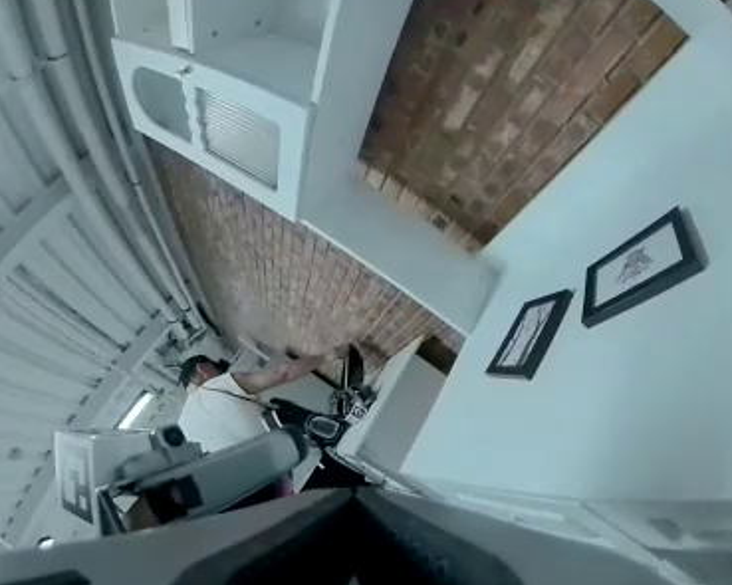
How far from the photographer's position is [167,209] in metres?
1.939

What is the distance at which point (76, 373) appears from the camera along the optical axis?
7.082 ft

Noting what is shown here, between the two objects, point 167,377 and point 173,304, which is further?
point 167,377

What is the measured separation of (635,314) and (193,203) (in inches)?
79.59

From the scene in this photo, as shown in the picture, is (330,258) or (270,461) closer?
(270,461)

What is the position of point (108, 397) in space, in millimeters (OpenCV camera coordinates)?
(-2790, 1020, 2481)

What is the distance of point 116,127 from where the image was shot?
1.181 m

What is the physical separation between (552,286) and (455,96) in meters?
0.484

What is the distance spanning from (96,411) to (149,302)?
1347 mm

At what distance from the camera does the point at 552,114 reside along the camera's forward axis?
557 mm

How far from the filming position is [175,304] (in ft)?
9.001

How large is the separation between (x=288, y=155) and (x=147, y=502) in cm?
61.3

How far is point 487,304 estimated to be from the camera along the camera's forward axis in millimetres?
747

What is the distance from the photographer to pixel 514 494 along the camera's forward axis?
0.878 feet

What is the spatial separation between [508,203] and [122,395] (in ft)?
13.307

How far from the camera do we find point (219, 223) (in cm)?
168.7

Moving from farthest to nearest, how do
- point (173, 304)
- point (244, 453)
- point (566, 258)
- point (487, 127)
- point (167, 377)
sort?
point (167, 377), point (173, 304), point (487, 127), point (566, 258), point (244, 453)

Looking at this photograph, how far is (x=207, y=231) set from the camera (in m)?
1.850

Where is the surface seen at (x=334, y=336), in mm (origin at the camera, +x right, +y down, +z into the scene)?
(-211, 287, 1970)

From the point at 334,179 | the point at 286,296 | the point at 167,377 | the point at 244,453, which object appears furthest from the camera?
the point at 167,377

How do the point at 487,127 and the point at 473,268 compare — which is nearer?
the point at 487,127

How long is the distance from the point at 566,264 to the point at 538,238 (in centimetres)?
22.6

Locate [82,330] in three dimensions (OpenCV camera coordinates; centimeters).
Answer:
(-243.2, 21.8, 198.3)
